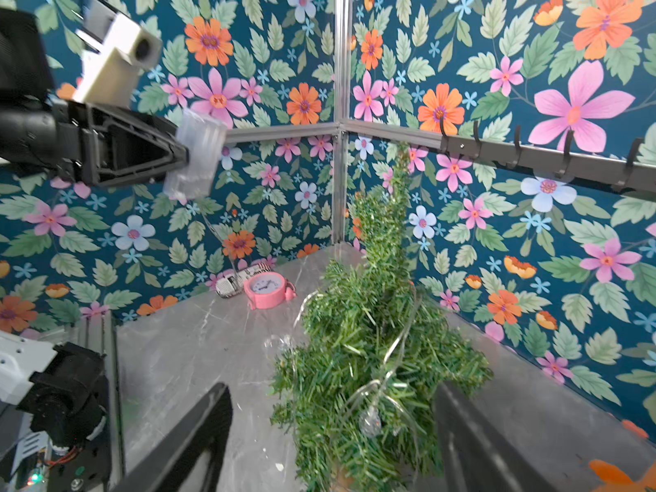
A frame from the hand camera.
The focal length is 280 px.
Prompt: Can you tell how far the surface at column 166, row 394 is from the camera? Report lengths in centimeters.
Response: Close to 54.0cm.

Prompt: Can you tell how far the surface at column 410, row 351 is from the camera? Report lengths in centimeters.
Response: Close to 24.4cm.

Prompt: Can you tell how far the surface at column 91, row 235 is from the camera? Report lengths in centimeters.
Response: Close to 63.8cm.

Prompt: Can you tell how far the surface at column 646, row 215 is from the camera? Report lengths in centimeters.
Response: Close to 42.1cm.

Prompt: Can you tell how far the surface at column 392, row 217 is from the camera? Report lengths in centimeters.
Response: Close to 22.5cm.

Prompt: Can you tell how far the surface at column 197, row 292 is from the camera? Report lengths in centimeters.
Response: Close to 85.2cm.

